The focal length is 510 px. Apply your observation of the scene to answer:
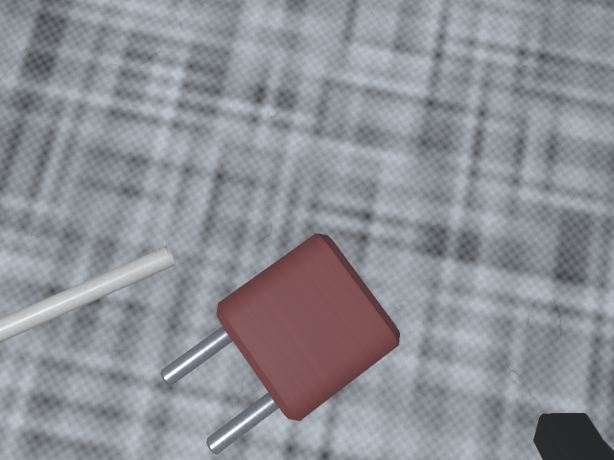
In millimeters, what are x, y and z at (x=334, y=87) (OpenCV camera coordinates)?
(8, -39, 141)

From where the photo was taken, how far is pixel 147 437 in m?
0.125

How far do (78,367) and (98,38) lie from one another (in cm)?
8.9

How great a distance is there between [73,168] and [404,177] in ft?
0.290

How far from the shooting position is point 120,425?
0.125m

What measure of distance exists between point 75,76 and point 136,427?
9.4 centimetres

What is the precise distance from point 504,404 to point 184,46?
127 millimetres

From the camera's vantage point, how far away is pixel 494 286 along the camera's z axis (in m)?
0.134

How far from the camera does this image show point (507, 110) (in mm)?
142

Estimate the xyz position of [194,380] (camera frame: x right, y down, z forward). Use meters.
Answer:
(-0.028, 0.038, 0.127)

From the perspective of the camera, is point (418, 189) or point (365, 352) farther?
point (418, 189)

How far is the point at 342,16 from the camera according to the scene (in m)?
0.145

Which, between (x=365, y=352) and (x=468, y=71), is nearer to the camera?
(x=365, y=352)

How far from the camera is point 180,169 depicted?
136 mm

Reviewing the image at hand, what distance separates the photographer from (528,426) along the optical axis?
128mm

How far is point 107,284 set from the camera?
12.5cm

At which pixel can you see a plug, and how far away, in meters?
(296, 334), 0.116 meters
